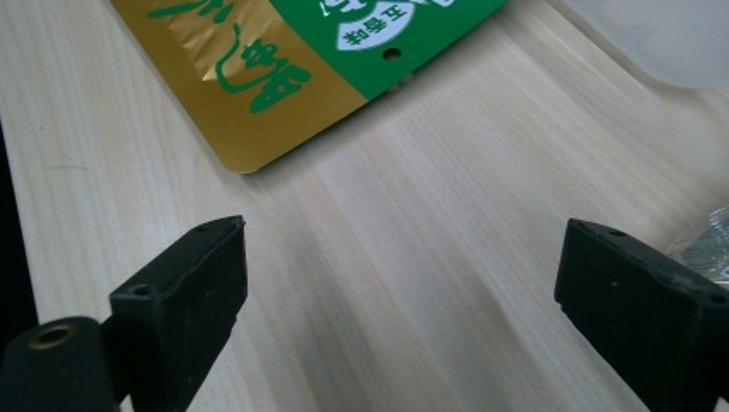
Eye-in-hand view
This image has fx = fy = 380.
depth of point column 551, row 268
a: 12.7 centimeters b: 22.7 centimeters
a
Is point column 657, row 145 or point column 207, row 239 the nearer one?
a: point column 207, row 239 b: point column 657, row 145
a
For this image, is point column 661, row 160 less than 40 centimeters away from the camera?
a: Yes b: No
a
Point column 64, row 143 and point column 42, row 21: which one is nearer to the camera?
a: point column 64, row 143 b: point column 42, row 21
a
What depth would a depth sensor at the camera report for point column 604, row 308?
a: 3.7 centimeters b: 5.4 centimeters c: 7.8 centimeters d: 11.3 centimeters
c
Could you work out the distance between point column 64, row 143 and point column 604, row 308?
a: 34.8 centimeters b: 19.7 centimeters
b
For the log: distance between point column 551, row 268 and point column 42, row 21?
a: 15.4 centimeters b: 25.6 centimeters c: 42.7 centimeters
b
